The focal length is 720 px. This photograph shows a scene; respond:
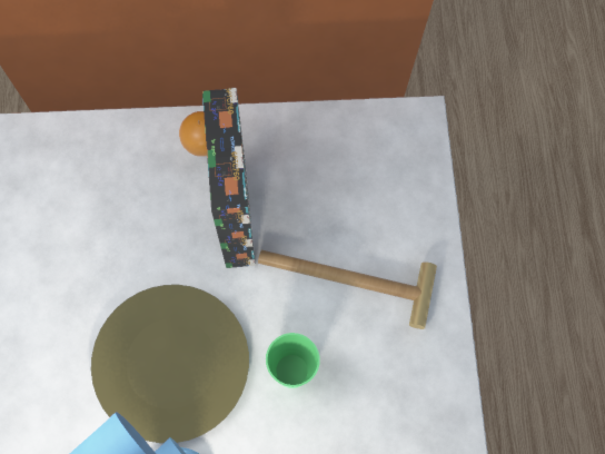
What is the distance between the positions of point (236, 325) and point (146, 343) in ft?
0.51

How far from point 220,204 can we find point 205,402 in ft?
1.18

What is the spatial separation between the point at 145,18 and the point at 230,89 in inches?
20.68

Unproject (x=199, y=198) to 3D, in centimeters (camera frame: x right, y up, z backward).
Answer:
(-18.6, 5.1, -128.2)

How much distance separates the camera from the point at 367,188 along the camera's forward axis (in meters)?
1.30

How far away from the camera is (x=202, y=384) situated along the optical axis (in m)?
1.16

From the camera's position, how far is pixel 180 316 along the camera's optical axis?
1201mm

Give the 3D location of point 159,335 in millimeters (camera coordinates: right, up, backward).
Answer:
(-241, -183, -1190)

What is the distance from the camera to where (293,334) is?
3.579 ft

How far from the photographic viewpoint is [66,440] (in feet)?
3.71

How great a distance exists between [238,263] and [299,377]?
218 mm

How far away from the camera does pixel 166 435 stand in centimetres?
112.1

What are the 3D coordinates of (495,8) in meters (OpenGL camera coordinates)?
(0.643, 0.732, -2.476)

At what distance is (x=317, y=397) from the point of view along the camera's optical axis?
3.826 ft

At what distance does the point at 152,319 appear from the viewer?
119.7cm

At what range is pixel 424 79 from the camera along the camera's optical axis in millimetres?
2376
